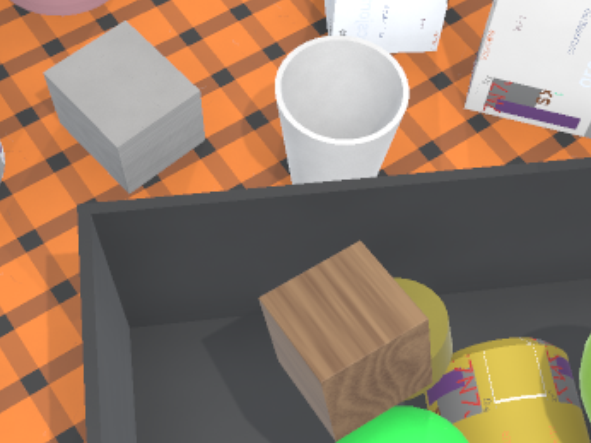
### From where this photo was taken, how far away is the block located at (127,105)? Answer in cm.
~50.5 centimeters

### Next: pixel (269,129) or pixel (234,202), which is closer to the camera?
pixel (234,202)

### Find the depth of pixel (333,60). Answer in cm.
~49.6 centimeters

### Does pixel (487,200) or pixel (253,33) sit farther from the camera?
pixel (253,33)

